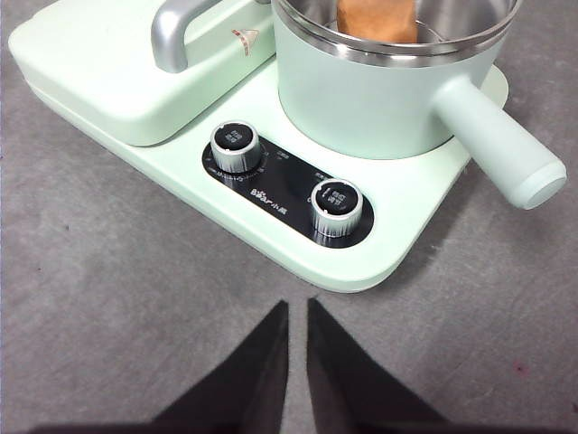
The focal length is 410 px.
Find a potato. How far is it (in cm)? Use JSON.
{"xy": [377, 20], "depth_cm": 25.8}
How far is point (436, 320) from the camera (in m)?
0.287
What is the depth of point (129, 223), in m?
0.331
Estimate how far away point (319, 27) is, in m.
0.232
